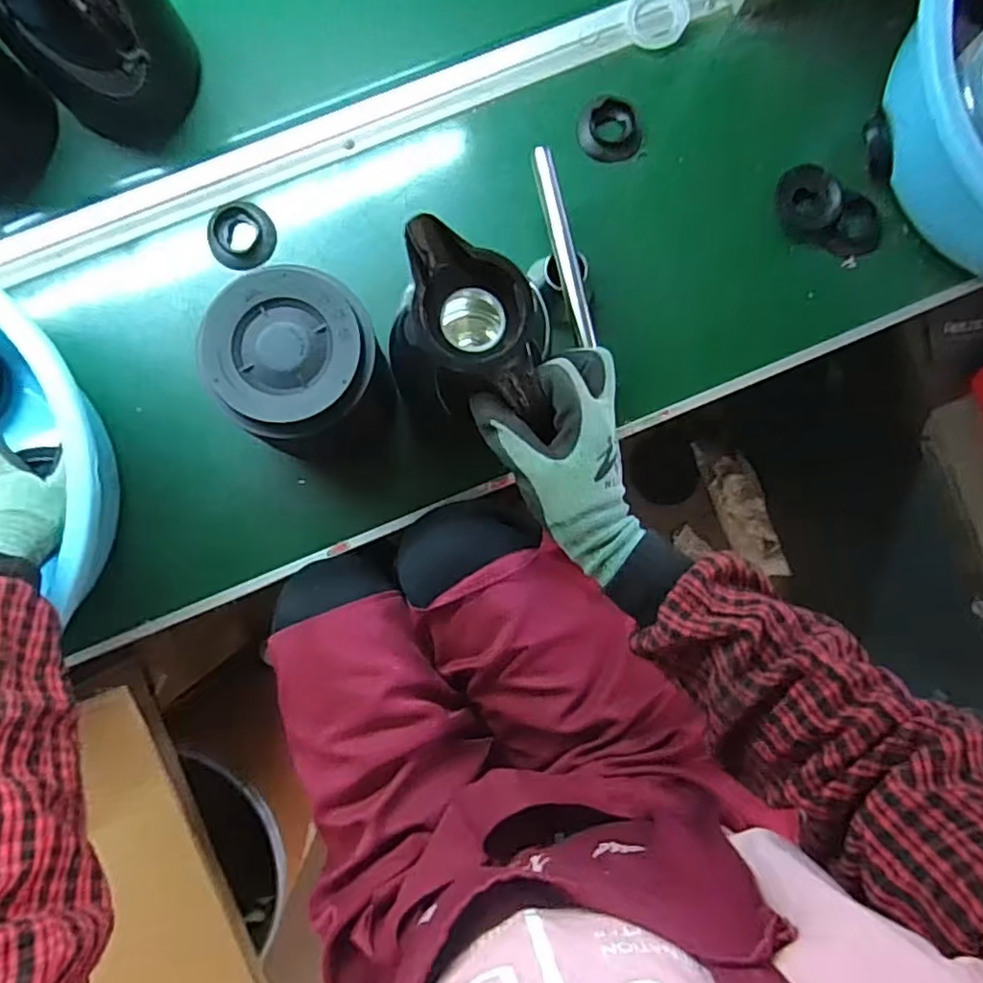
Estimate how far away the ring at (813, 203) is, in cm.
59.7
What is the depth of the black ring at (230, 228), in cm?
58.3
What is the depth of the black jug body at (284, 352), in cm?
51.7
